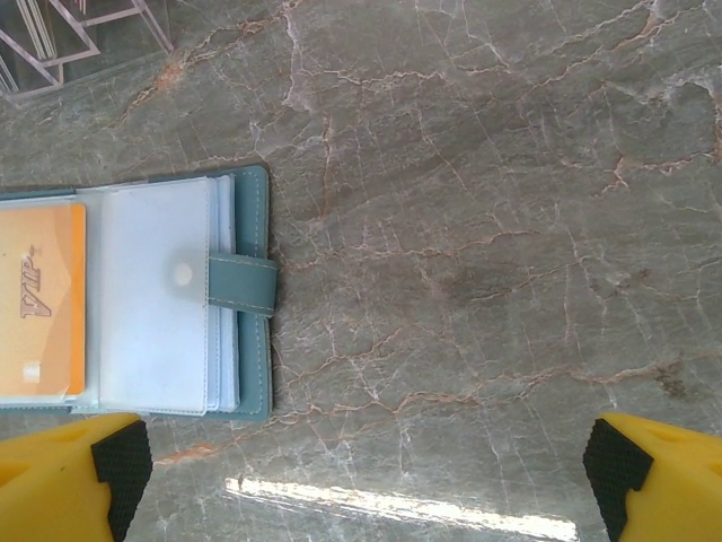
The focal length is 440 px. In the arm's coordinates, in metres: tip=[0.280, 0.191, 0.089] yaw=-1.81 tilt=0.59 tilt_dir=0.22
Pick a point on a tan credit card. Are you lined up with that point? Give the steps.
Tan credit card: pixel (41, 237)
Going straight down, the gripper lands at: (424, 375)
Gap right in the picture ≈ -0.173 m
Gap up in the picture ≈ 0.057 m
Picture right, in the arm's axes = (cos(yaw), sin(yaw)) = (cos(-1.81), sin(-1.81)) = (-0.237, -0.972)
Picture up, in the arm's axes = (-sin(yaw), cos(yaw)) = (0.972, -0.237)
Move = gap right × picture right + gap up × picture up = -0.173 × (-0.237, -0.972) + 0.057 × (0.972, -0.237) = (0.096, 0.155) m
Target = tip + move = (0.280, 0.191) + (0.096, 0.155) = (0.376, 0.346) m
Length of the move = √(0.096² + 0.155²) = 0.182 m
Lined up (within 0.02 m)? 0.182 ≥ 0.02, so no
